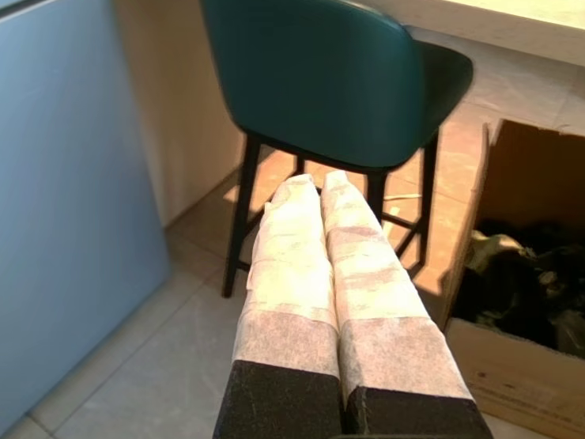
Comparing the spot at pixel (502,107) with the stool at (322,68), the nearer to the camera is the stool at (322,68).
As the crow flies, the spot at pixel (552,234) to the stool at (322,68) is 2.6 ft.
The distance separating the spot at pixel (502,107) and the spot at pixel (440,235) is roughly 2.7 ft.
